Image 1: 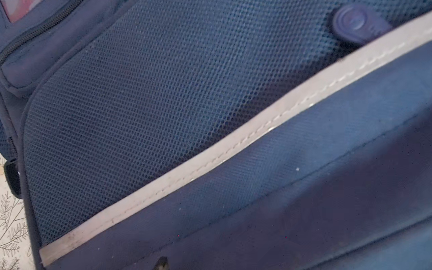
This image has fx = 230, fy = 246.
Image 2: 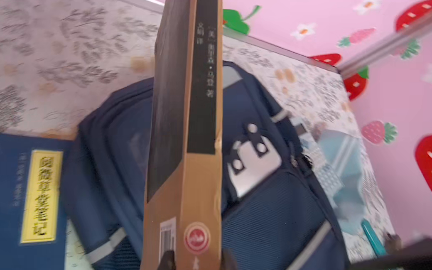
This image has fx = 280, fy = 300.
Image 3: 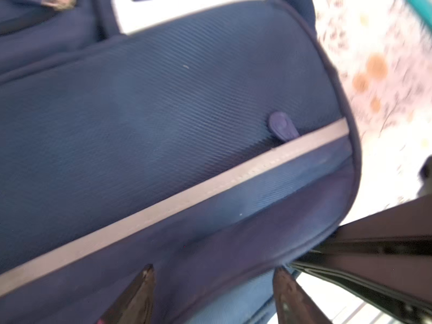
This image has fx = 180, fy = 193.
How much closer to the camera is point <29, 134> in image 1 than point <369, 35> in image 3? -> 13.1 cm.
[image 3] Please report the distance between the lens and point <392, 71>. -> 28.5 cm.
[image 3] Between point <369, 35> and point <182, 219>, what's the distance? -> 37.0 cm.
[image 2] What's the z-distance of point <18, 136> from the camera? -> 30.5 cm.
